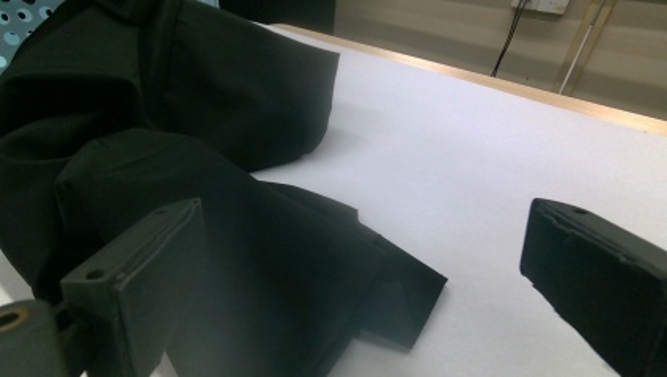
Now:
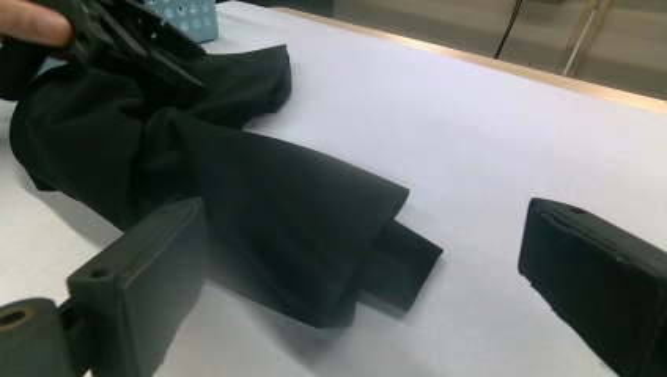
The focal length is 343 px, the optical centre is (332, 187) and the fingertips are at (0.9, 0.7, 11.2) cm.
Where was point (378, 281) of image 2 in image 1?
[380, 317]
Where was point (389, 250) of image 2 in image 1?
[390, 282]
